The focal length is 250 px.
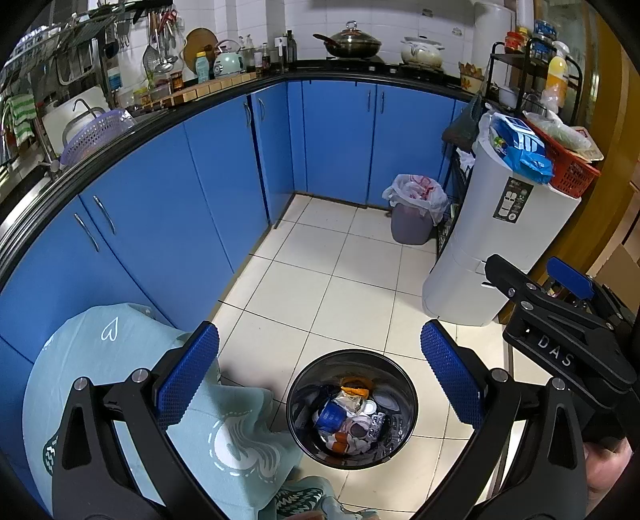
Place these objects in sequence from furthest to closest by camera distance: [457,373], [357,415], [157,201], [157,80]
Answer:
[157,80]
[157,201]
[357,415]
[457,373]

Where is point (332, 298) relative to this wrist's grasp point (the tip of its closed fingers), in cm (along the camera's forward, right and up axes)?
(89.7, 5.7, -13.2)

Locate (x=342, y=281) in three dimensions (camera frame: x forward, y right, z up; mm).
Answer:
(1090, 104, -101)

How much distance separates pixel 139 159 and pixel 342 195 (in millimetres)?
1137

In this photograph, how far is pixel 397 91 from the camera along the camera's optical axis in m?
0.892

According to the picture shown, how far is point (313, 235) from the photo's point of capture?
50.84 inches

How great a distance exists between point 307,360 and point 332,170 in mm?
991

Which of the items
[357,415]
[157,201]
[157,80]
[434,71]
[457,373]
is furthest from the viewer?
[434,71]

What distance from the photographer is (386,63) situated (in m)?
1.168

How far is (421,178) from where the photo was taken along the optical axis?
3.768 ft

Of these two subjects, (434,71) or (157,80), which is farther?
(434,71)

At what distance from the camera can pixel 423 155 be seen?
1082 millimetres

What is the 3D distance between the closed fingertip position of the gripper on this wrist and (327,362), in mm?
333

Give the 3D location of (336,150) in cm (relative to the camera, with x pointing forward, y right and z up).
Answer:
(122.3, 9.3, 56.9)

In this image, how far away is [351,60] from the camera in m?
1.031

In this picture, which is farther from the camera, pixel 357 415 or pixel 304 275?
pixel 304 275

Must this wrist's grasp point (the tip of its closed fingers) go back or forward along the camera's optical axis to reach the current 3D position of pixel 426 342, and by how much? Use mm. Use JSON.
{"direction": "back", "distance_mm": 25}

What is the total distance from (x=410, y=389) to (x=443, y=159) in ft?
3.629

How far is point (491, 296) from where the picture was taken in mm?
751

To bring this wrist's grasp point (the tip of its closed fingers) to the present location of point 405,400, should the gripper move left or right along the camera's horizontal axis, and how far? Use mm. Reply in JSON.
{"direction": "right", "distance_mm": 161}

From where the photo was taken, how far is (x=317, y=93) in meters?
1.015

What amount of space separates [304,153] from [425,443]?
1.461 metres

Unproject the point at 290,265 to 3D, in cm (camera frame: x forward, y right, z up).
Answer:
(115.6, -13.5, -3.2)

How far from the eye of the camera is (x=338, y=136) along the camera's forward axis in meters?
1.159

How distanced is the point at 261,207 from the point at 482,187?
952mm

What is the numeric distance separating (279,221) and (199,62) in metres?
1.070

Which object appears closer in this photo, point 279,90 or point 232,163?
point 232,163
